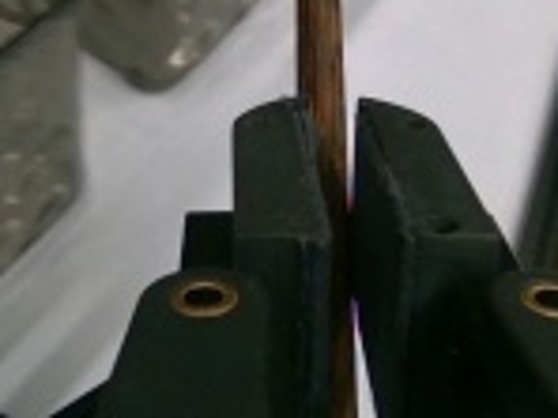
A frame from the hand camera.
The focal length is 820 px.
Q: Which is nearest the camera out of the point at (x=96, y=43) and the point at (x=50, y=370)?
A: point at (x=50, y=370)
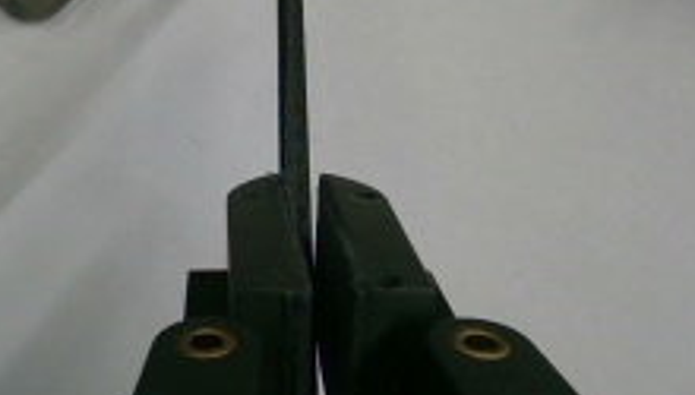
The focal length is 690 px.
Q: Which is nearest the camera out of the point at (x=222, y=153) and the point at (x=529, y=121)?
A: point at (x=222, y=153)
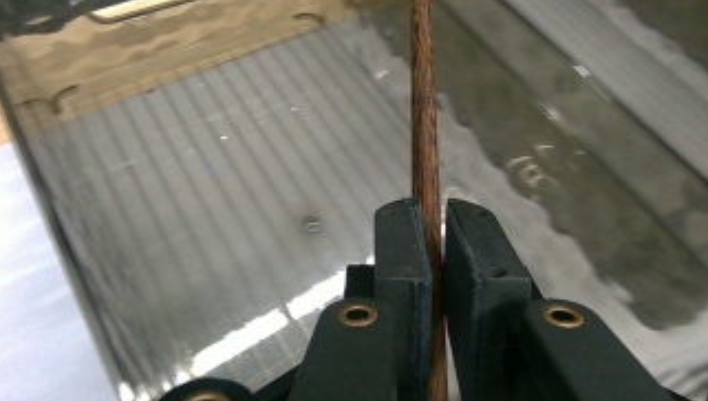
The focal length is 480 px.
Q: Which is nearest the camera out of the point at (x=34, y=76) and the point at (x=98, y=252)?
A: point at (x=98, y=252)
